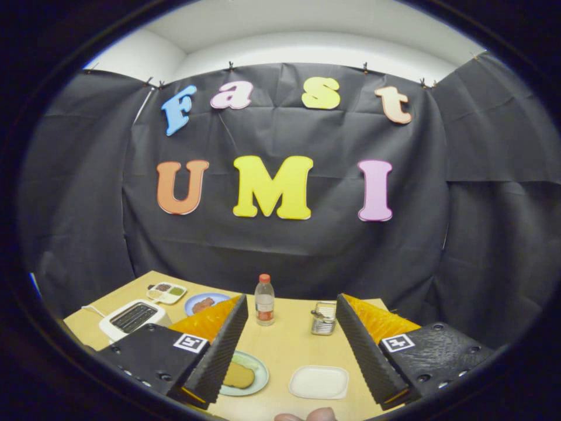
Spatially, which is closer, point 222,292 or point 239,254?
point 222,292

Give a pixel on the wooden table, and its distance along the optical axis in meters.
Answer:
(290, 345), 0.421 meters

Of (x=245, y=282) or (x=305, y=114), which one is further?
(x=245, y=282)

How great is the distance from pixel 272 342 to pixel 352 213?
66.5 cm

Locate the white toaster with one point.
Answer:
(134, 318)

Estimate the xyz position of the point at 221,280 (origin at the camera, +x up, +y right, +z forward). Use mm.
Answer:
(-405, -310, 868)

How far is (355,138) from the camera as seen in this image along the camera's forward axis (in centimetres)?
76.0

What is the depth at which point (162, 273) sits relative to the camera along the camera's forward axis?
2.910ft

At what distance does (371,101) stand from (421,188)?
1.841 ft

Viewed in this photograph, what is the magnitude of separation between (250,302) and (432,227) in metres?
0.93

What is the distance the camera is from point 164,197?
0.87m

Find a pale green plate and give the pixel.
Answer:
(260,375)

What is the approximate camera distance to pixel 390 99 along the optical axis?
671 mm

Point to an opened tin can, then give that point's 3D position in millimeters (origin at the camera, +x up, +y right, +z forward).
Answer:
(324, 318), at (-370, 123, 464)

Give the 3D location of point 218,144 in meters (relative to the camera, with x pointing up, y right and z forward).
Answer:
(0.372, -0.310, 0.845)

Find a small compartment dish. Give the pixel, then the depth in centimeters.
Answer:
(166,292), 62.5 centimeters

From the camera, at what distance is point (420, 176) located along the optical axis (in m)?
0.70

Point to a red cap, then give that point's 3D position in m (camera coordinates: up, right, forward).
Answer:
(265, 279), at (-0.230, -0.046, 0.512)

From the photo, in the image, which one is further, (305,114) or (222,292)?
(305,114)

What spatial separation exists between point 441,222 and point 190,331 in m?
1.03

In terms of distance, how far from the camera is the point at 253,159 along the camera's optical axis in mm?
830

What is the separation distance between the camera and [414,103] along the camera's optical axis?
63.5 cm

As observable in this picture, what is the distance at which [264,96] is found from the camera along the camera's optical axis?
0.79 meters
